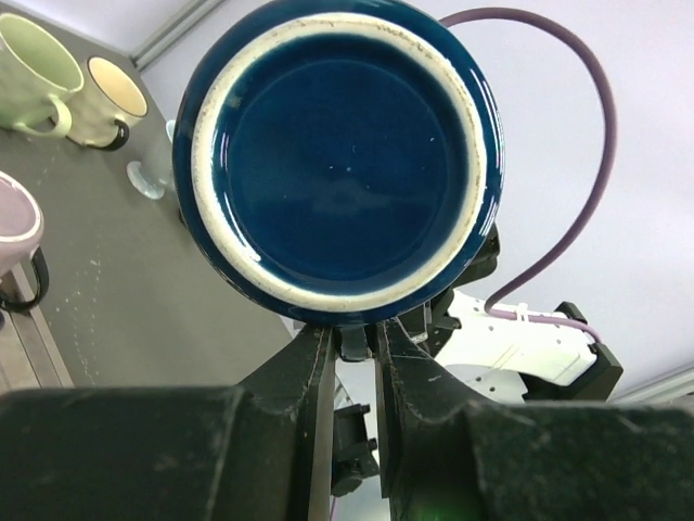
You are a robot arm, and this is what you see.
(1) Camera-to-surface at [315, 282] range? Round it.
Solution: 11 cm
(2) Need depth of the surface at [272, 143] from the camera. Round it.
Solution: 11 cm
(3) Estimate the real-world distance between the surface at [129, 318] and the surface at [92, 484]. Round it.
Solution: 52 cm
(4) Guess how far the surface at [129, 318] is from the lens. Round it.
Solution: 48 cm
